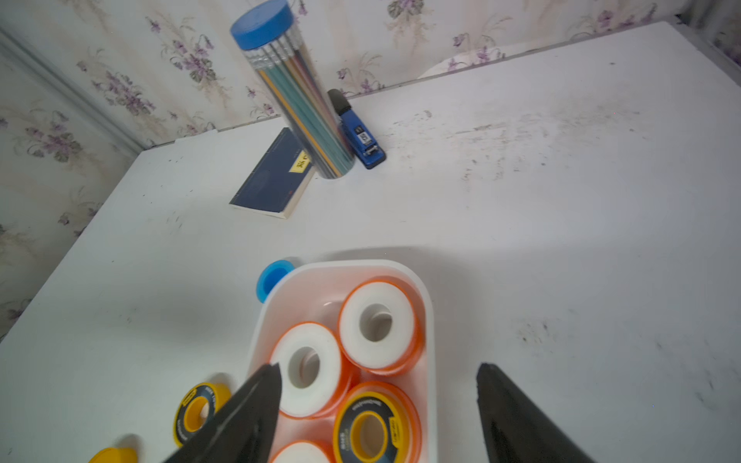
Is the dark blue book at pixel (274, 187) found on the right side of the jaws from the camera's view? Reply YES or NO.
NO
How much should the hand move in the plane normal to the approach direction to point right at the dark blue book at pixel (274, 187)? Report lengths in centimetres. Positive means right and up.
-16.8, -4.6
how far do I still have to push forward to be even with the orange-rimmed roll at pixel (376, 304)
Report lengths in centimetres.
12.0
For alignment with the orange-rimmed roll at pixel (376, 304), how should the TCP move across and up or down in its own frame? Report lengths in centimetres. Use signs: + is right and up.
0.2, -7.3
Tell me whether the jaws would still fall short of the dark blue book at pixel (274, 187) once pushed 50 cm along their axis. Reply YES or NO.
NO
